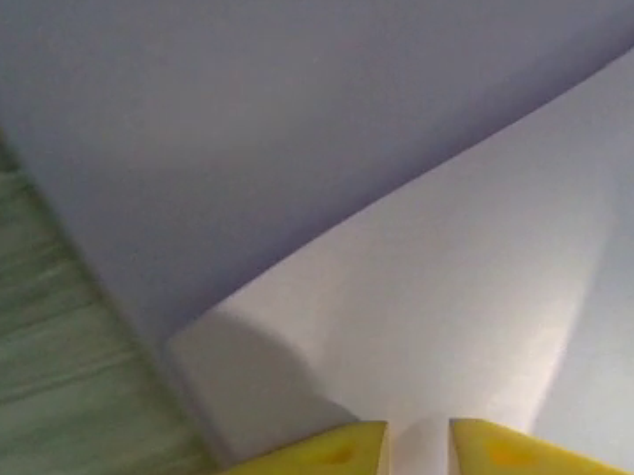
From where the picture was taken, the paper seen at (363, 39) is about 0.081 m away.
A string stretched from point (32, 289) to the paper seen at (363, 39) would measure 0.046 m.
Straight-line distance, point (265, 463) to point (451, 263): 0.038 m.
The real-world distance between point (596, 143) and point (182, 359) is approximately 0.068 m.
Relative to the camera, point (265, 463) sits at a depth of 0.079 m.
